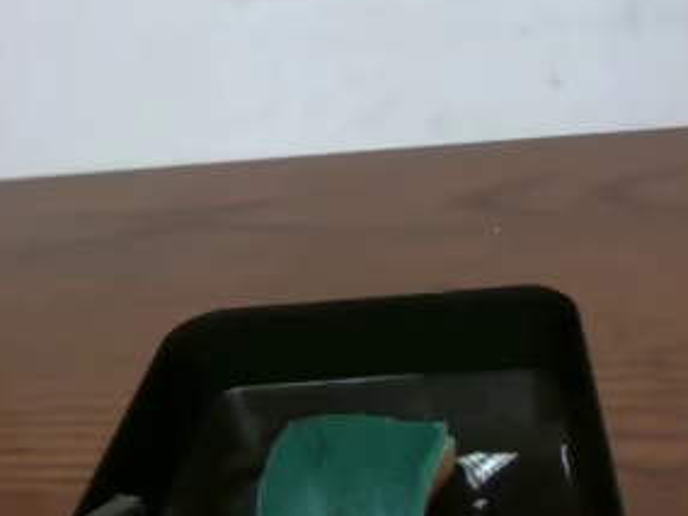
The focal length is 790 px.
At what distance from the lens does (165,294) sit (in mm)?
490

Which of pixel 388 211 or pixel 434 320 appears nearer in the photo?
pixel 434 320

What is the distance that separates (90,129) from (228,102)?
0.120m

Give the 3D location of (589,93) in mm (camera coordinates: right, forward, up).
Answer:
(181, 561, 121)

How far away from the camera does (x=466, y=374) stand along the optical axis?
37.2 centimetres

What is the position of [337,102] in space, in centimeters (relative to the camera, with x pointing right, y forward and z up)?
(-0.3, 60.0, 11.6)

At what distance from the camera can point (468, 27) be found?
553 millimetres

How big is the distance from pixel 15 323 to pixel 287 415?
21.0 centimetres

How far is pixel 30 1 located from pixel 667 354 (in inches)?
20.09

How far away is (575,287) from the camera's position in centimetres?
41.9

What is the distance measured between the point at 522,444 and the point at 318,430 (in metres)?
0.087

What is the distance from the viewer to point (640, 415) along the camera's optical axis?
32.8 cm

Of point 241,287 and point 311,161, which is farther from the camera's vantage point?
point 311,161

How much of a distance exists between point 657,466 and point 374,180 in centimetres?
32.7

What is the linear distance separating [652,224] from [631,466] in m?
0.199

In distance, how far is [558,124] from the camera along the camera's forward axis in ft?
1.896

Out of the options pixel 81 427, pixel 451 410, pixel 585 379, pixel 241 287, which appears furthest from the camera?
pixel 241 287

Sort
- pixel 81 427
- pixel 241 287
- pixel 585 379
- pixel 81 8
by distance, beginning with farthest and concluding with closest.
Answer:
pixel 81 8
pixel 241 287
pixel 81 427
pixel 585 379

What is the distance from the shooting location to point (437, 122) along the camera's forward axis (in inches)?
23.38

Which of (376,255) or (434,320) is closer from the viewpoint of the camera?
(434,320)

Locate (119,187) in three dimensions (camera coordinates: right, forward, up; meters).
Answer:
(-0.172, 0.644, 0.055)

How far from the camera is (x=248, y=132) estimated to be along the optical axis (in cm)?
62.8

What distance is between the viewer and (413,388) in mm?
371
